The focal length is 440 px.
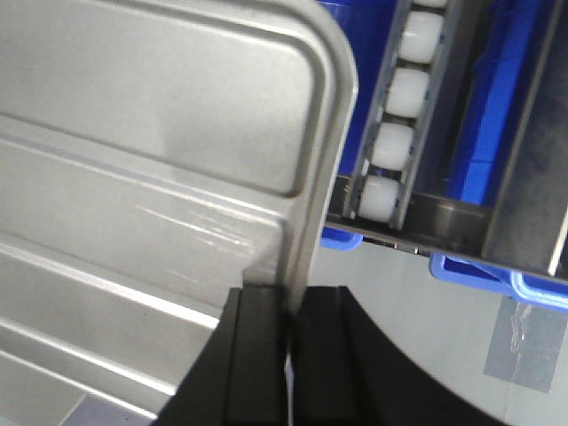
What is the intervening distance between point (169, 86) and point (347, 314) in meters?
0.08

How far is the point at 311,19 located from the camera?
0.370 ft

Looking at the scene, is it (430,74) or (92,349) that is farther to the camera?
(430,74)

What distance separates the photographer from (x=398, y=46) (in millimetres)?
269

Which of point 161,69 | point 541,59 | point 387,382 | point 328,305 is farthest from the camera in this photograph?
point 541,59

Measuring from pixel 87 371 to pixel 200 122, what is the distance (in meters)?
0.10

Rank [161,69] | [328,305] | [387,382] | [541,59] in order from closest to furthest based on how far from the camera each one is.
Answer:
[387,382] < [328,305] < [161,69] < [541,59]

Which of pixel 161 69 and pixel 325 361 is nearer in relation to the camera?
pixel 325 361

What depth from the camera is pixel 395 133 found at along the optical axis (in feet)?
0.88

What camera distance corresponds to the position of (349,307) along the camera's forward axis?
0.10m

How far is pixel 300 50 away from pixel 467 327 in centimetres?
99.8

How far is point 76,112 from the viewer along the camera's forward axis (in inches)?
5.46

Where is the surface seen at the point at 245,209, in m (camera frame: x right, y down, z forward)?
(-0.011, 0.004, 0.128)

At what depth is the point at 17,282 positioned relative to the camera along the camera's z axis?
16.2cm

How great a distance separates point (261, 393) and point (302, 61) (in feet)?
0.27

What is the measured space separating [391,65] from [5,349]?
24.5 centimetres

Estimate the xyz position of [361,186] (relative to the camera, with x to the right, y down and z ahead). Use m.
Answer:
(0.049, -0.006, 0.274)

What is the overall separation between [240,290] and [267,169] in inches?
1.40

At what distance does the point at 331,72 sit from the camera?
11.6 centimetres

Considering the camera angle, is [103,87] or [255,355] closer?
[255,355]

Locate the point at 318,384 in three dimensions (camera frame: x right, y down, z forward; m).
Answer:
(0.006, 0.033, 0.077)

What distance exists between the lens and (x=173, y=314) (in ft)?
0.48

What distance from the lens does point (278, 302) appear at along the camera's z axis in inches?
4.13
